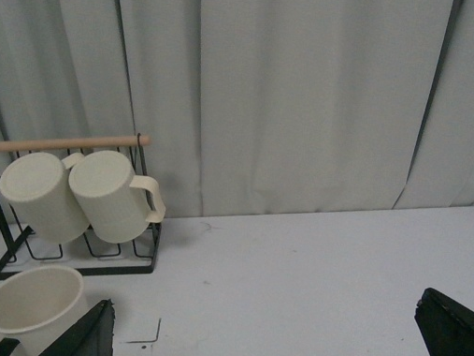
Relative to the jaws, the side-to-side position of the cup at (108, 190) is 13.5 cm left.
The gripper's remaining advance to be level with the cup at (108, 190) is 30.3 cm.
The lateral offset of the small white mug at (37, 303) from the gripper fingertips is 21.0 cm left.
